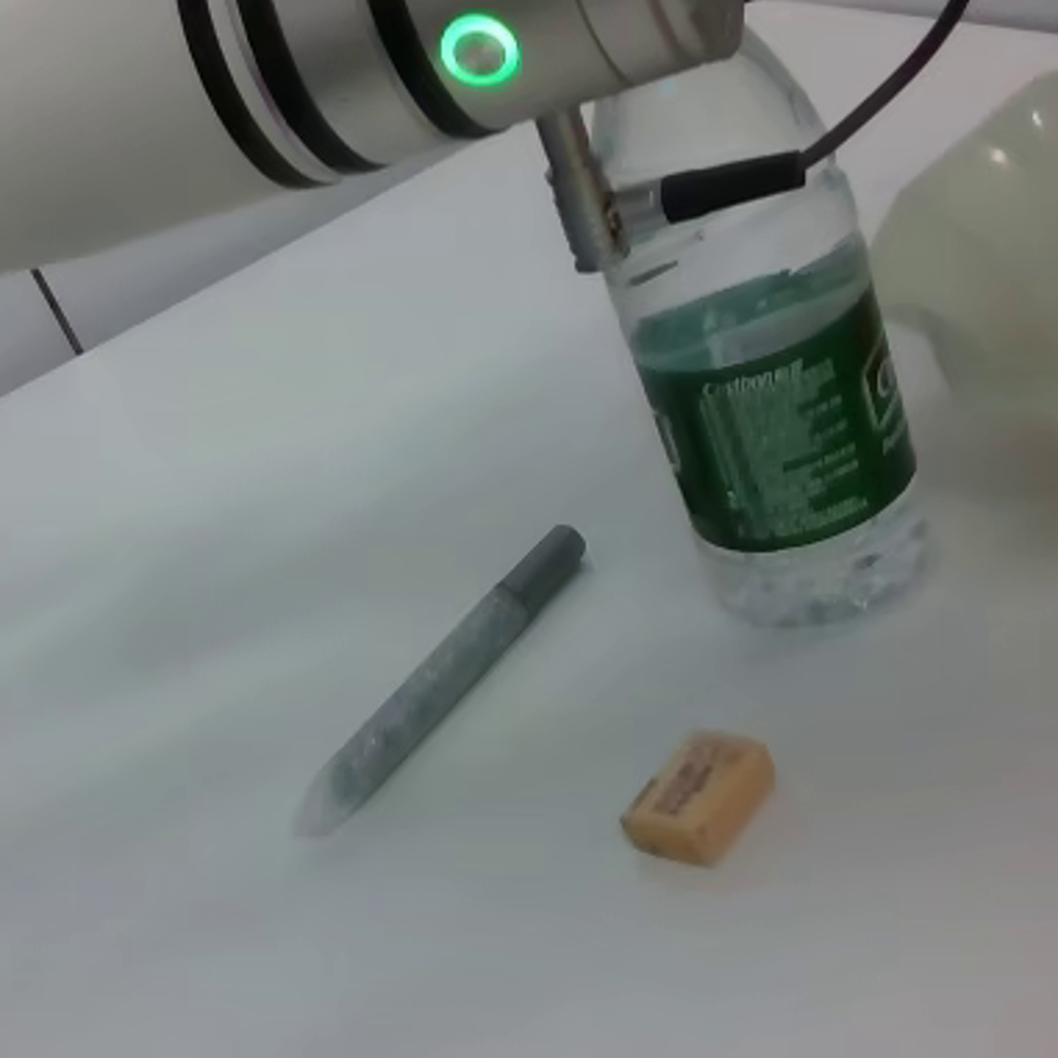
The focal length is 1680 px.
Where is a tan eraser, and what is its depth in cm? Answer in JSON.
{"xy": [698, 798], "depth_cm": 38.8}
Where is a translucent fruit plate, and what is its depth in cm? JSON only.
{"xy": [1048, 256], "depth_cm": 50.0}
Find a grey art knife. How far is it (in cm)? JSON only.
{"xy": [442, 681], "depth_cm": 47.3}
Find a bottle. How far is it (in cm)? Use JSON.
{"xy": [773, 406], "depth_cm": 40.1}
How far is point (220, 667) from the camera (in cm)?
54.8
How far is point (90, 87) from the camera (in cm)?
34.7
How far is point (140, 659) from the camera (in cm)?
57.2
